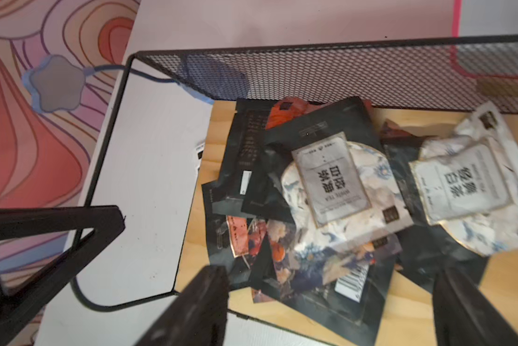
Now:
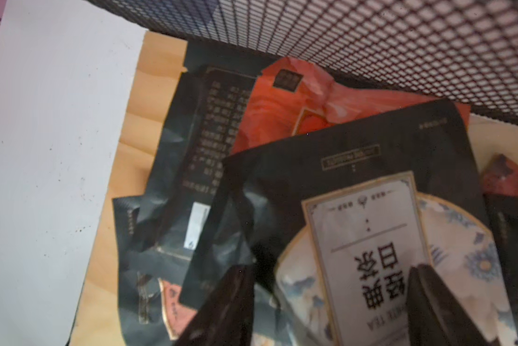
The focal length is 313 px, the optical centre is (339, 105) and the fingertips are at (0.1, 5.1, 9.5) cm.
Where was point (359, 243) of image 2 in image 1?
[320, 166]
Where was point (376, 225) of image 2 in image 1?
[328, 158]
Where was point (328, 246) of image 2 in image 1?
[304, 169]
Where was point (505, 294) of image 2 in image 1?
[396, 184]
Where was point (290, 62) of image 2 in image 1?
[286, 98]
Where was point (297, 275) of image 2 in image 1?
[291, 180]
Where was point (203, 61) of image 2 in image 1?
[244, 107]
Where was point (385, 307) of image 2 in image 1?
[334, 192]
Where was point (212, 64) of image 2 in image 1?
[248, 108]
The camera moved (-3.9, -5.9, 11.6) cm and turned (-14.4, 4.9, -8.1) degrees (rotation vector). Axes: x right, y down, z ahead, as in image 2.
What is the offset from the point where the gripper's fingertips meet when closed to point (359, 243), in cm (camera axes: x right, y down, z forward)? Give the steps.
Match in image 1: (320, 166)
Lens distortion: small
Without the rotation = (320, 166) rotated by (14.4, -4.9, 8.1) degrees = (291, 82)
Disparity in y = 82 - 243 = -161 px
Pixels from centre = 82 - 105 = -23 px
Depth = (focal length × move down - pixels from centre × move ahead) / disparity = (313 × (-5.9) - (-23) × 11.6) / (-161) = (-1846.7 - (-266.8)) / (-161) = -1579.9 / (-161) = 9.8 cm
Right of the camera ≈ 0.6 cm
Down from the camera ≈ 4.0 cm
From the fingertips = (right, down, depth) - fingertips = (0.6, 4.0, 9.8) - (0.1, 5.1, 9.5) = (0.5, -1.1, 0.3) cm
Is that point where the fingertips would close? maybe
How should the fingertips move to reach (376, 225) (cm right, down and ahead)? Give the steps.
Match in image 1: (328, 158)
Lens distortion: small
Without the rotation = (328, 158) rotated by (14.4, -4.9, 8.1) degrees = (299, 75)
Disparity in y = 75 - 225 = -150 px
Pixels from centre = 75 - 105 = -30 px
Depth = (focal length × move down - pixels from centre × move ahead) / disparity = (313 × (-5.9) - (-30) × 11.6) / (-150) = (-1846.7 - (-348)) / (-150) = -1498.7 / (-150) = 10.0 cm
Right of the camera ≈ 1.2 cm
Down from the camera ≈ 3.6 cm
From the fingertips = (right, down, depth) - fingertips = (1.2, 3.6, 10.0) - (0.1, 5.1, 9.5) = (1.1, -1.5, 0.5) cm
Is that point where the fingertips would close? maybe
